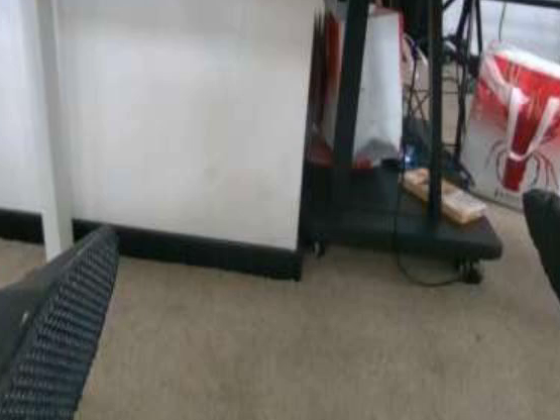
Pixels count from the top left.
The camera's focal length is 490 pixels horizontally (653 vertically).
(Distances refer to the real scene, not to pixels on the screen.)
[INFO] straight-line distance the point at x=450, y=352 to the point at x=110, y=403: 549 mm
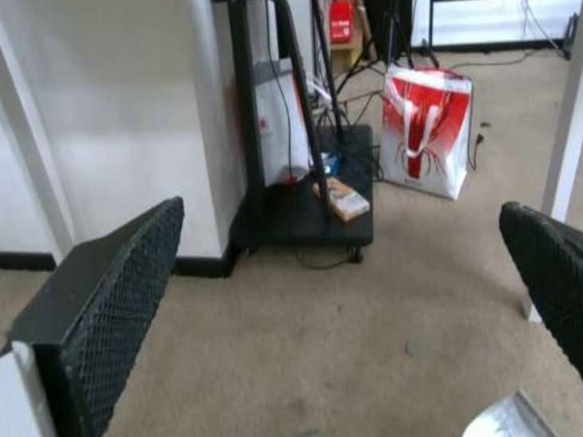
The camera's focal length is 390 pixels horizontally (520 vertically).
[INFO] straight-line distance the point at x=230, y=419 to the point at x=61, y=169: 702 mm
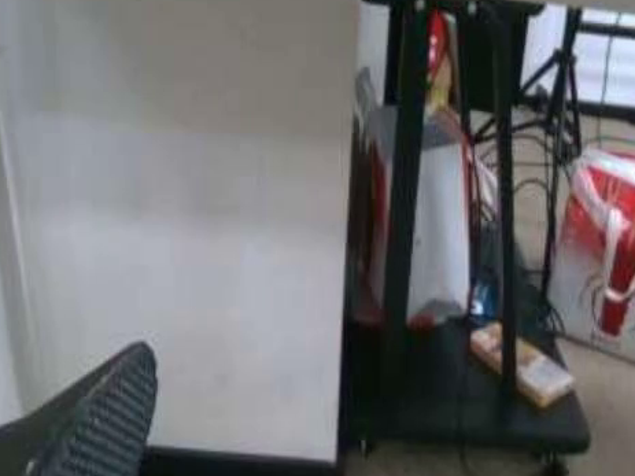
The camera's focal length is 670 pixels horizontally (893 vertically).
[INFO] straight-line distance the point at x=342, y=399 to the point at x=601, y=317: 624 mm
